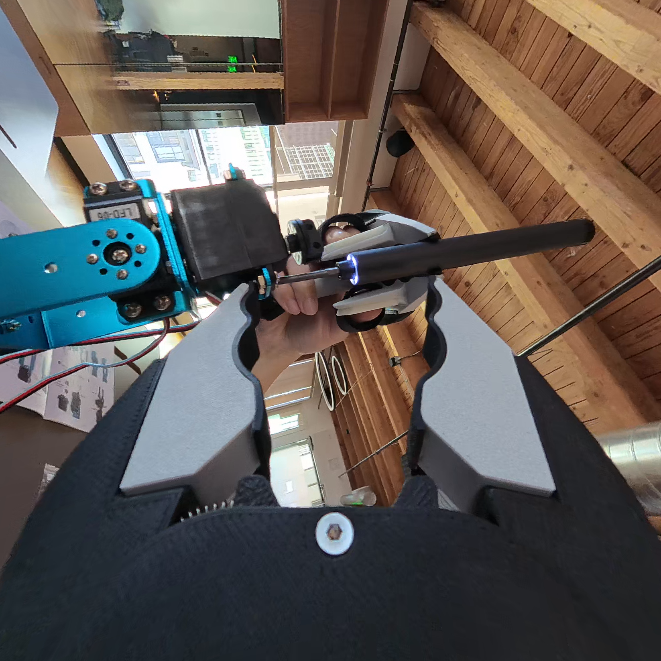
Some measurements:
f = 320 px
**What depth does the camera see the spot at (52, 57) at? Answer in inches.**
81.8

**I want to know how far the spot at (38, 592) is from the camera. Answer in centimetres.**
5.3

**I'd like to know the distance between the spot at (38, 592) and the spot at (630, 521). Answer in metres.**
0.094

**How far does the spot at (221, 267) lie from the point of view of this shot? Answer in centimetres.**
13.1

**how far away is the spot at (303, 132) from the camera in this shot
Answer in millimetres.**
3417

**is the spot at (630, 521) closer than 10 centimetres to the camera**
Yes.

